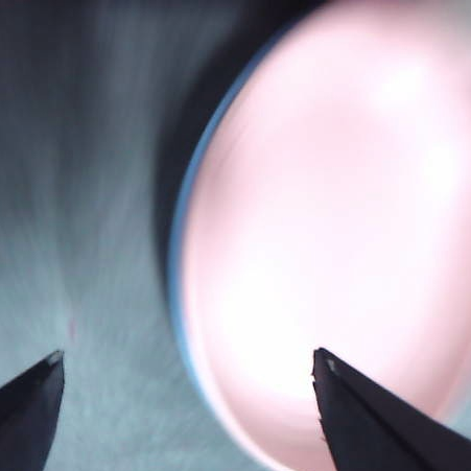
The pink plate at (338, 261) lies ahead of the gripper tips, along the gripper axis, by 10.7 centimeters.
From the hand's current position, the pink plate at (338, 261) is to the right.
